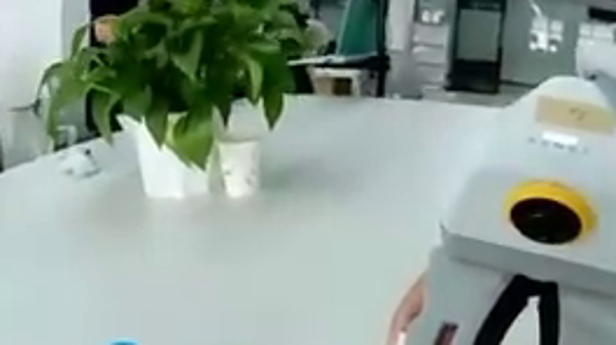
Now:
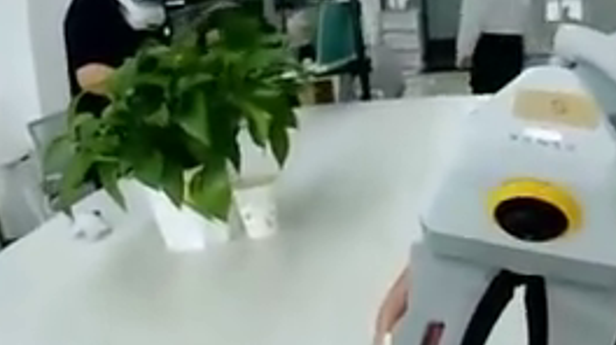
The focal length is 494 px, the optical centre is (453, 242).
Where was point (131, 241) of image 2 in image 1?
[114, 182]
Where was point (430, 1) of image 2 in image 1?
[463, 19]
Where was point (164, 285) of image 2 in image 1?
[126, 225]
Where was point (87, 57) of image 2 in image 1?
[108, 8]
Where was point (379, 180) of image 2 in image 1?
[360, 165]
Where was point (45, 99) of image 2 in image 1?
[65, 49]
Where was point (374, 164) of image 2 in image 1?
[361, 151]
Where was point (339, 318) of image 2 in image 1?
[274, 274]
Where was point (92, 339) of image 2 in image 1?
[46, 260]
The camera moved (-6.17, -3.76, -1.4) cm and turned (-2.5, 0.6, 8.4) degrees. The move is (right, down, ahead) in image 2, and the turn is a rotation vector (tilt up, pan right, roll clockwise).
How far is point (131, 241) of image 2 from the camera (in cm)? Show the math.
Same point in image 1: (114, 182)
Lens distortion: too large to triangulate
Depth ~ 68.0 cm
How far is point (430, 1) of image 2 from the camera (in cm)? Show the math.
Same point in image 1: (463, 19)
Lens distortion: too large to triangulate
Depth ~ 552.3 cm
